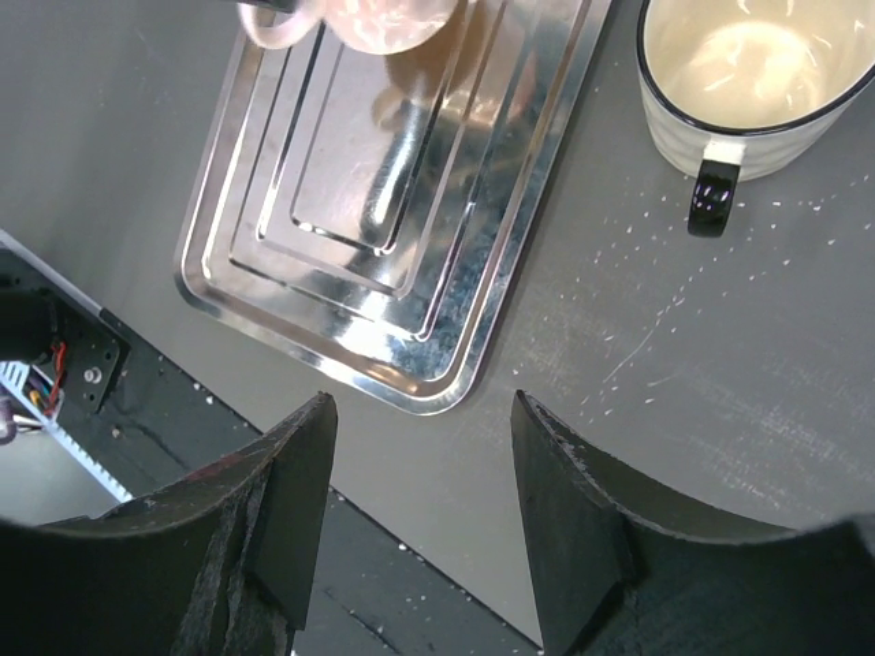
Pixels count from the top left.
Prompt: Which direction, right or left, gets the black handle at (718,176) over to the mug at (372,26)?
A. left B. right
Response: A

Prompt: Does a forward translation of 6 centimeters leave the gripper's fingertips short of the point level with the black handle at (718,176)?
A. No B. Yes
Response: B

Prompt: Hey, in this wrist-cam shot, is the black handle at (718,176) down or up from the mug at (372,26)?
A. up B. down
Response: B

